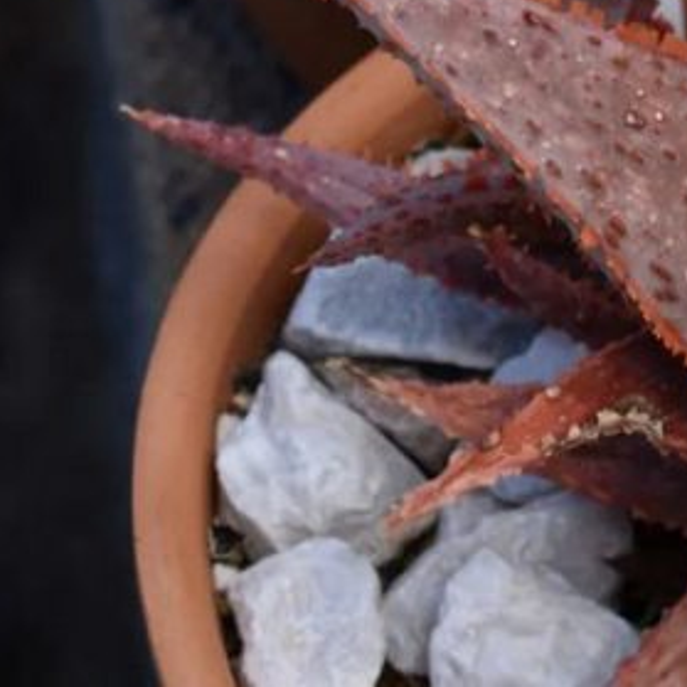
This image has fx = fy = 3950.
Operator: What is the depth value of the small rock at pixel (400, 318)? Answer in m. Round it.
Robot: Roughly 0.46 m from the viewpoint.
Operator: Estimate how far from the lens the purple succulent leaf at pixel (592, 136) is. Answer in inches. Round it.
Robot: Roughly 16 in from the viewpoint.
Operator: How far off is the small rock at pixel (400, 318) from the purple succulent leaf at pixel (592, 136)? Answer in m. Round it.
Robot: My estimate is 0.08 m.
